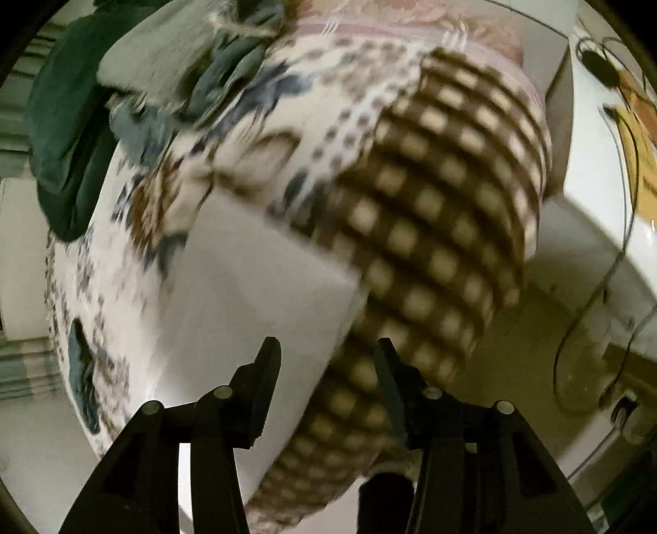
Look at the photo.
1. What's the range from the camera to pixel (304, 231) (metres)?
Depth: 0.212 metres.
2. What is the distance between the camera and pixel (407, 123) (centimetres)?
Pixel (407, 123) sits about 17.8 centimetres away.
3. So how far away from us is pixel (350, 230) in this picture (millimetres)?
The depth is 195 millimetres.
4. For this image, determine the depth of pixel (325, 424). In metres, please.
0.202 metres, roughly.
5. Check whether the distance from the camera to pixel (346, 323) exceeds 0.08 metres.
Yes
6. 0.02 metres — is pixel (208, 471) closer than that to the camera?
No
